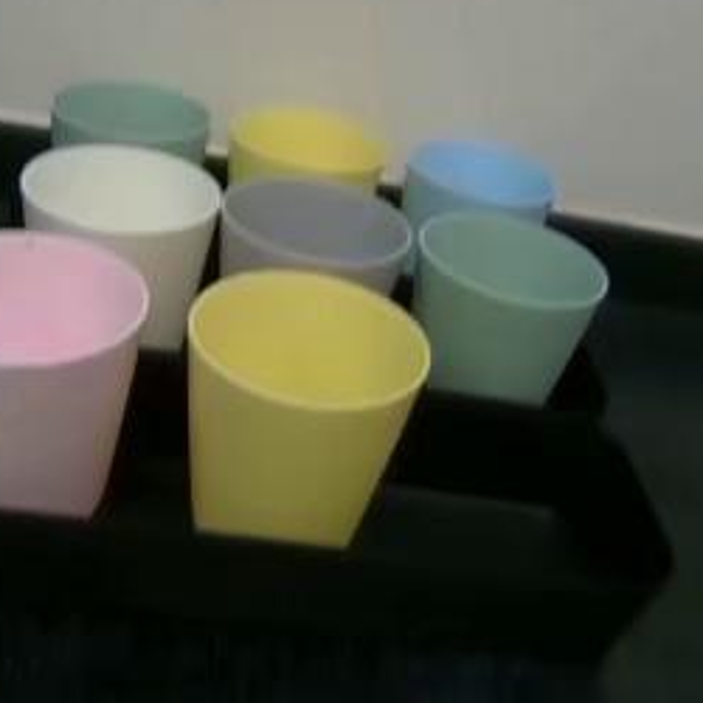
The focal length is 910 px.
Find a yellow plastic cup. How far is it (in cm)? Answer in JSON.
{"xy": [310, 355], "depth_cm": 32.5}
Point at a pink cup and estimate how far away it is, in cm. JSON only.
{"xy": [15, 305], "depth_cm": 30.7}
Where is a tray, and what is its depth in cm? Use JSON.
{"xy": [490, 527], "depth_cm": 35.5}
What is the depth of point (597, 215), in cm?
54.8
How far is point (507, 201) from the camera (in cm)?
42.6
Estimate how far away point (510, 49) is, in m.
0.496
